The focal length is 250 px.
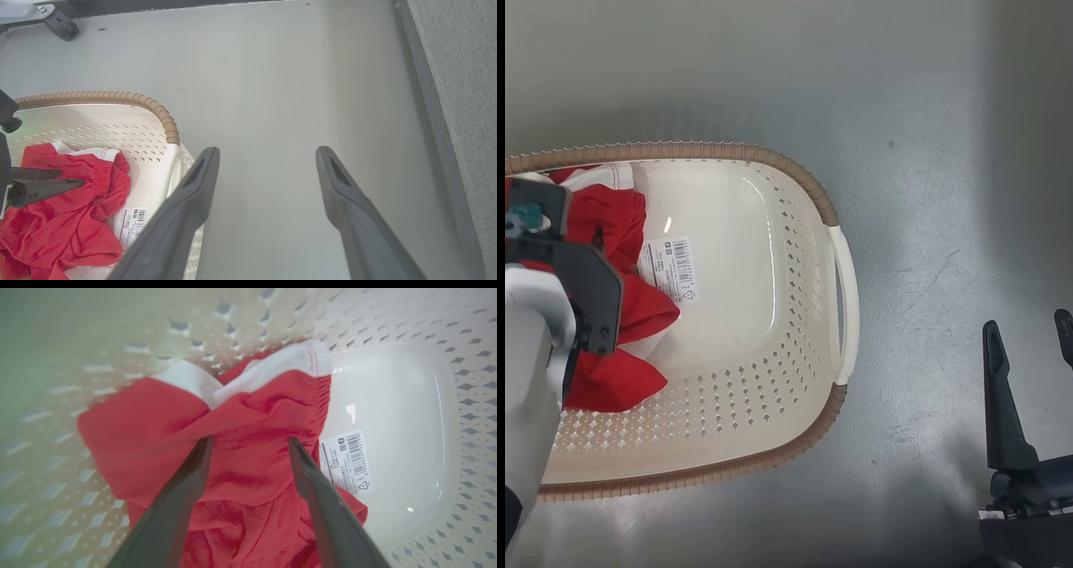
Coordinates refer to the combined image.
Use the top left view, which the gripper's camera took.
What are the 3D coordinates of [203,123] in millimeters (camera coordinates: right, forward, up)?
(-73, 413, 27)

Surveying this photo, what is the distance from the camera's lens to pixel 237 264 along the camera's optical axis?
12.17 inches

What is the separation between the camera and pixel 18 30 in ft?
2.117

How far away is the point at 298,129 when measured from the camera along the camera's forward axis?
37.0cm

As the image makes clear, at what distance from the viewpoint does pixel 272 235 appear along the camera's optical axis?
0.313 m

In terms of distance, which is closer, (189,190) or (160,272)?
(160,272)

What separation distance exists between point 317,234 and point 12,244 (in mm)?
379

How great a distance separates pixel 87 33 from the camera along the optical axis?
583mm

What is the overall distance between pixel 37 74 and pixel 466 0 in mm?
738

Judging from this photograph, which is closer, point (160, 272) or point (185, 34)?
point (160, 272)

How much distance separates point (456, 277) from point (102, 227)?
1.465 feet

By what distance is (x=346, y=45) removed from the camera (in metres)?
0.417

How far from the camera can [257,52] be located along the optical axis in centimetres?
45.4

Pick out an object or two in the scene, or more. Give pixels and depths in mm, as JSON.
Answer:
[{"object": "clothing", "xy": [57, 233], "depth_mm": 319}]

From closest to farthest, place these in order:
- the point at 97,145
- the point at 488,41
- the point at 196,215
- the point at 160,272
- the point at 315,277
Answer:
the point at 160,272 < the point at 196,215 < the point at 488,41 < the point at 315,277 < the point at 97,145

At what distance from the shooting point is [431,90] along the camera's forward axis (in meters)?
0.241

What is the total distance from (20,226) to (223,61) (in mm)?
380

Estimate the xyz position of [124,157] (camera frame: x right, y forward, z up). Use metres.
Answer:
(-0.178, 0.369, -0.026)
